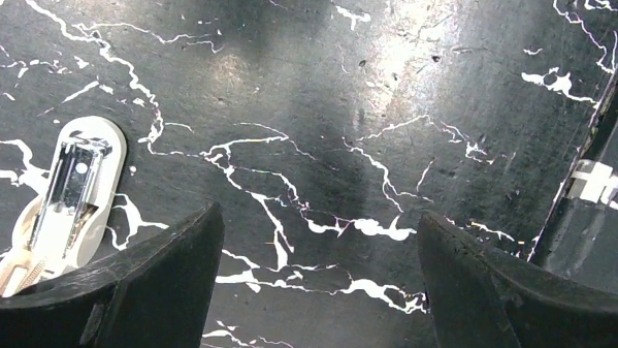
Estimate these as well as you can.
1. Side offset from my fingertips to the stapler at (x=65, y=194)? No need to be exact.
4in to the left
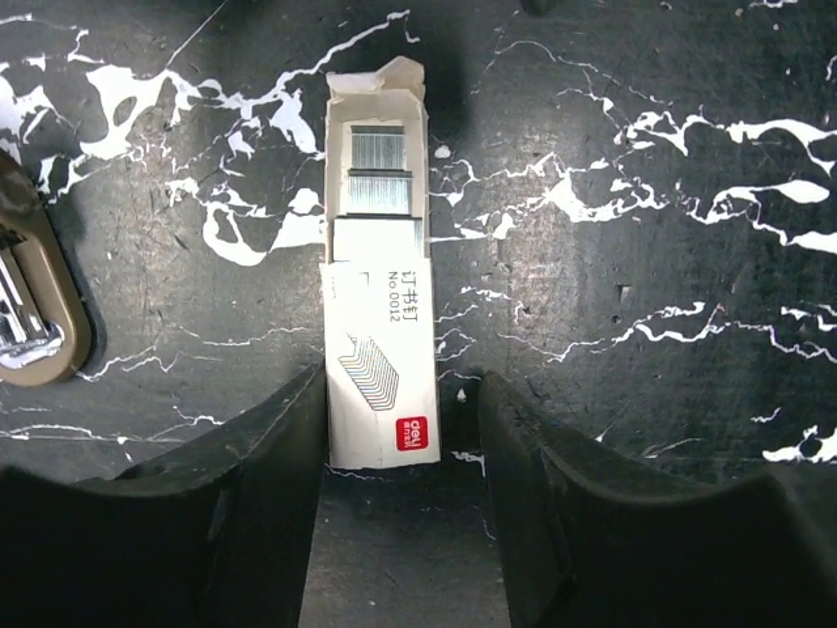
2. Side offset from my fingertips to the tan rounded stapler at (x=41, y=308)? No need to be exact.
4in to the left
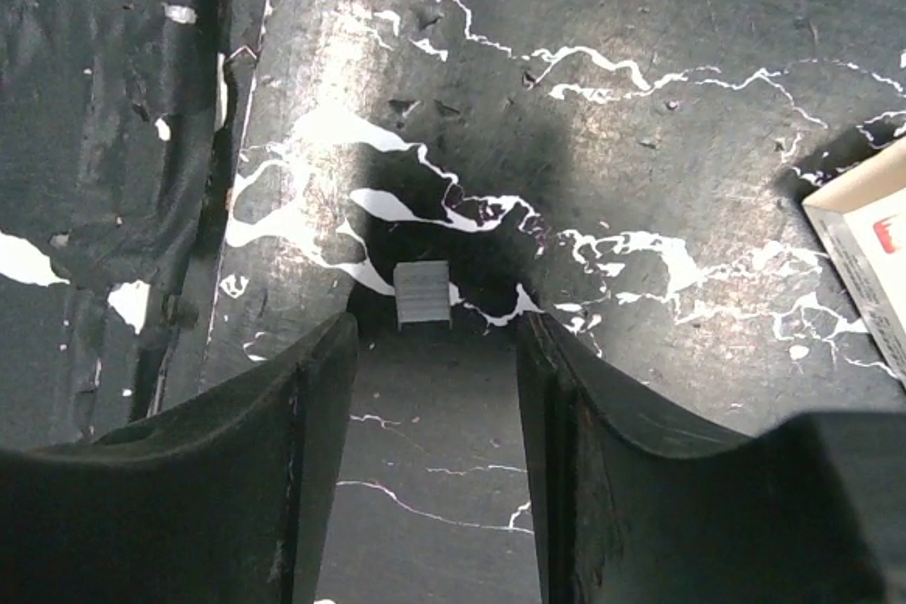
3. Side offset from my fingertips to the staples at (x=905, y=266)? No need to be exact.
4in to the right
